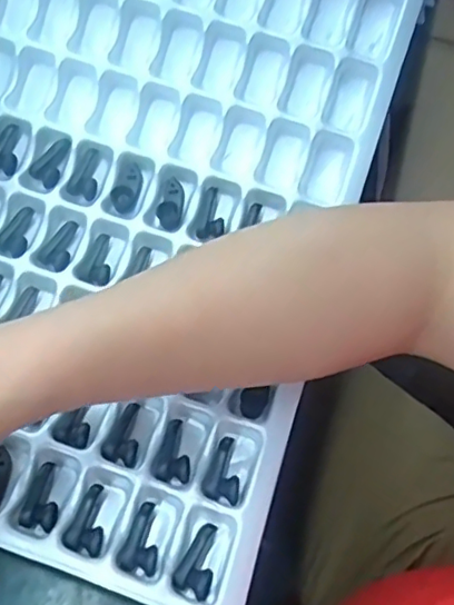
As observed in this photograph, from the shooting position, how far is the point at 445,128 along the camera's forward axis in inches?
47.11

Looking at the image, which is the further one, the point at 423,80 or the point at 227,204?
the point at 423,80

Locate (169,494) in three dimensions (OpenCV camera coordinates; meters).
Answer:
(-0.032, 0.105, 0.349)

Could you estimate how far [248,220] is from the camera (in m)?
0.427

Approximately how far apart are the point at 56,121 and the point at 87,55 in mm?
52

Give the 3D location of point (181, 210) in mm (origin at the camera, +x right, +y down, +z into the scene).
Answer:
(-31, -63, 426)

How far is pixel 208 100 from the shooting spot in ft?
1.410

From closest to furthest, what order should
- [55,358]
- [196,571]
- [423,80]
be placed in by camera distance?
[55,358] < [196,571] < [423,80]

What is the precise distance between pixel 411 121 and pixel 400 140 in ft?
0.128

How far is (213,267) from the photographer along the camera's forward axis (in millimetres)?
300

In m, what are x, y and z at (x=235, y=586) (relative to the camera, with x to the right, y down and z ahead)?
(0.003, 0.145, 0.331)

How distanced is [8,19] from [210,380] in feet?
1.004

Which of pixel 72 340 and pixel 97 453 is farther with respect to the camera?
pixel 97 453

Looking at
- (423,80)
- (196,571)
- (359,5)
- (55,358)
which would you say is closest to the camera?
(55,358)

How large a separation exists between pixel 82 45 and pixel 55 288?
178 mm

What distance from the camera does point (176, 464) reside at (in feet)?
1.166

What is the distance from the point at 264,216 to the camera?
434mm

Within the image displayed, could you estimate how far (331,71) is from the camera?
42.7 centimetres

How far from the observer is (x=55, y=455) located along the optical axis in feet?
1.163

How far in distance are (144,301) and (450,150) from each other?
3.524 feet

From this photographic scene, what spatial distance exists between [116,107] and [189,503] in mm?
267

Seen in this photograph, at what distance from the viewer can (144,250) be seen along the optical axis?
1.371 ft

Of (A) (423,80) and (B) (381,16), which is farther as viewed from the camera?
(A) (423,80)
